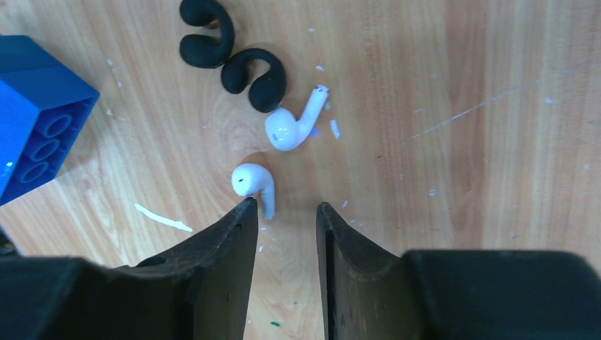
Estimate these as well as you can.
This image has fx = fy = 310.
The blue brick at (x=49, y=99) lies roughly 10.7 centimeters from the fingertips.
